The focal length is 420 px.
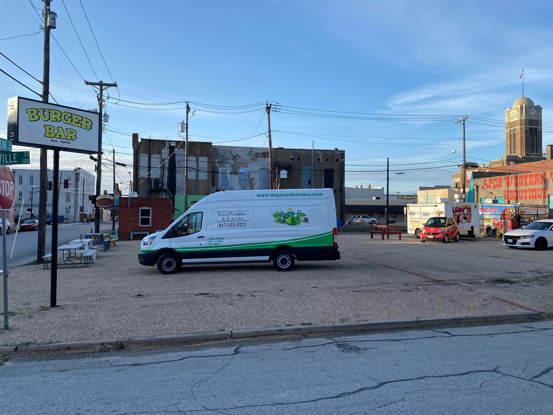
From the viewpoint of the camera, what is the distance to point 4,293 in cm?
699

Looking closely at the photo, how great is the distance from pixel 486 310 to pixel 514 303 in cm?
106

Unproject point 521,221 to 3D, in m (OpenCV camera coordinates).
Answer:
(19.27, 1.09, 33.09)

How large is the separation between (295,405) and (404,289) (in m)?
6.76

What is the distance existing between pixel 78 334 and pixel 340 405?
4.61 metres

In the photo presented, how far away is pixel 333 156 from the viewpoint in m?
53.3

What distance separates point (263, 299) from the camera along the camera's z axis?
30.6ft

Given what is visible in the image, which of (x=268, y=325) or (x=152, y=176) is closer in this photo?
(x=268, y=325)

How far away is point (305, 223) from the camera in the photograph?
45.7 ft

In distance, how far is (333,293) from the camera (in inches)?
392

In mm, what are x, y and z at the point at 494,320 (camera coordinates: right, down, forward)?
(4040, 2092, 7794)

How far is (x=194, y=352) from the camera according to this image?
6.12m

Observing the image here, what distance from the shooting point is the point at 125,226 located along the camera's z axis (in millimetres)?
30561

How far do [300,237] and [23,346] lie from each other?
892 cm

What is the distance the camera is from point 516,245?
863 inches

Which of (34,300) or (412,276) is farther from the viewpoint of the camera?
(412,276)

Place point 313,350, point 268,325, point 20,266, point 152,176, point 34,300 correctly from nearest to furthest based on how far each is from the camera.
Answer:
1. point 313,350
2. point 268,325
3. point 34,300
4. point 20,266
5. point 152,176

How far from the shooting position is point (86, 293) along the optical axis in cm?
997

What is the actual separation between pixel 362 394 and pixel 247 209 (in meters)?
9.73

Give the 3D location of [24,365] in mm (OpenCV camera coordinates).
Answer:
(-3380, 2119, 5603)

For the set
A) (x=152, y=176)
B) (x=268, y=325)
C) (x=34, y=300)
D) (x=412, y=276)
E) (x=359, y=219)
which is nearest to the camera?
(x=268, y=325)

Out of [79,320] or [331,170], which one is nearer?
[79,320]

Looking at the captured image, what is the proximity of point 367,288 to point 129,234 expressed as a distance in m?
24.1
